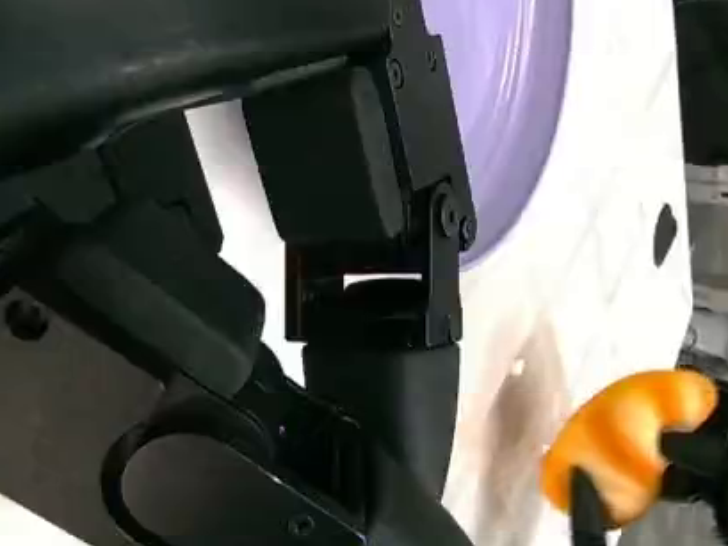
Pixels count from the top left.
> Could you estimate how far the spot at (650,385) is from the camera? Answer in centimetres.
approx. 37.8 centimetres
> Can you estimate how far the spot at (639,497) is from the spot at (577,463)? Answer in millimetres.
approx. 37 millimetres
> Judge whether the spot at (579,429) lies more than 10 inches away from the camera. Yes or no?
yes
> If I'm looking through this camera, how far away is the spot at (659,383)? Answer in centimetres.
approx. 37.8 centimetres
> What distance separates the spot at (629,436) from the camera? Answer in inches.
approx. 14.6 inches
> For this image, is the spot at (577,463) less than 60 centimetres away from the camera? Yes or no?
yes
